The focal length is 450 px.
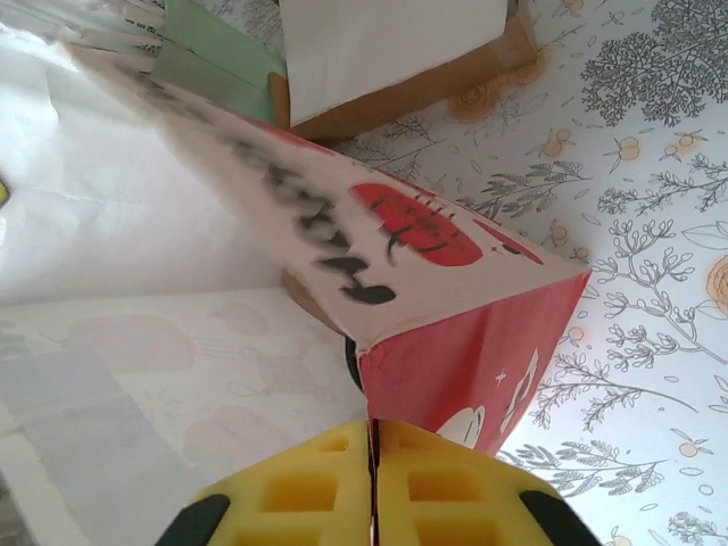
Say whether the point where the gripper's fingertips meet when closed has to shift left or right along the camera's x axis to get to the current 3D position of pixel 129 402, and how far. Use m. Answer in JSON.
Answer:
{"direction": "left", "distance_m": 0.112}

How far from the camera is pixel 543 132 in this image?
316 millimetres

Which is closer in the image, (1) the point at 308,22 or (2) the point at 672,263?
(2) the point at 672,263

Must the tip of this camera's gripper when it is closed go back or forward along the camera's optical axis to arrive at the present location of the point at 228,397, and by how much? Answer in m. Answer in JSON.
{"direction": "forward", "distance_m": 0.144}

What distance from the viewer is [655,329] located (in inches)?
10.81

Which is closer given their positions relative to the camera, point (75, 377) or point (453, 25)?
point (75, 377)

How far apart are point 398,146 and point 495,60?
103mm

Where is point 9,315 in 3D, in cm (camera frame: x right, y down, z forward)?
(-17.6, 2.1, 21.6)

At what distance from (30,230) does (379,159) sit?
0.260 m

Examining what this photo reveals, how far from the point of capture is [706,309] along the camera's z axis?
0.261 meters

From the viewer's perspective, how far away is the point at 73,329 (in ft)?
0.745

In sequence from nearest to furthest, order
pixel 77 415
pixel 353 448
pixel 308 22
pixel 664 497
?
pixel 353 448, pixel 77 415, pixel 664 497, pixel 308 22

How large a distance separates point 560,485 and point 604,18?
1.045 ft

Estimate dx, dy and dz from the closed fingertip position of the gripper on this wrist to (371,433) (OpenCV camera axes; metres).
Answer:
(0.000, -0.006, -0.013)

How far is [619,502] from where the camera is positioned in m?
0.280

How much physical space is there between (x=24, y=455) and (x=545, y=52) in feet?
1.229

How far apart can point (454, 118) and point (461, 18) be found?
0.075m

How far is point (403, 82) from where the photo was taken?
0.317m

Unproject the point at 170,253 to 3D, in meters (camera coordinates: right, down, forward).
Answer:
(-0.122, -0.012, 0.274)

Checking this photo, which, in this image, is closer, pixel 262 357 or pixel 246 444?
pixel 246 444

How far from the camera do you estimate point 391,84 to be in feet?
1.044

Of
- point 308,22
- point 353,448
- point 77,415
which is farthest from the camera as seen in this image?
point 308,22

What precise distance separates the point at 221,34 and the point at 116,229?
194mm

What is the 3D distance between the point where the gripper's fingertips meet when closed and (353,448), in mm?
17

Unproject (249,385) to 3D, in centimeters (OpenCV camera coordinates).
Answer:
(-6.8, 6.5, 25.5)

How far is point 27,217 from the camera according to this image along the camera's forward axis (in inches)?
8.19

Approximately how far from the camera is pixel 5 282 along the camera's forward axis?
0.706 feet
